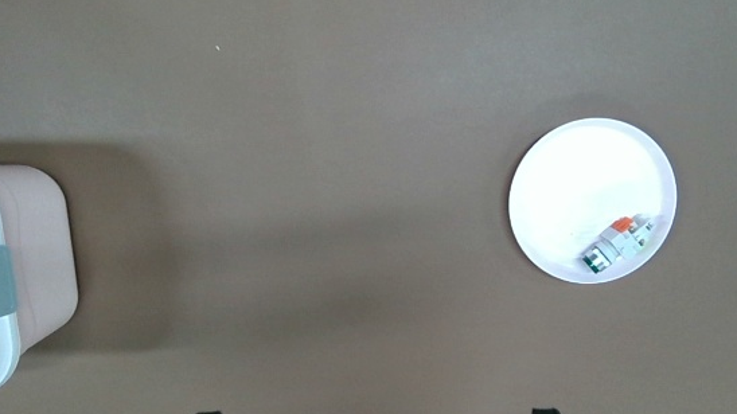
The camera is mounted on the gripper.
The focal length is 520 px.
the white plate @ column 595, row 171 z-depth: 57.8 centimeters
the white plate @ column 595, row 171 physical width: 18.4 centimeters
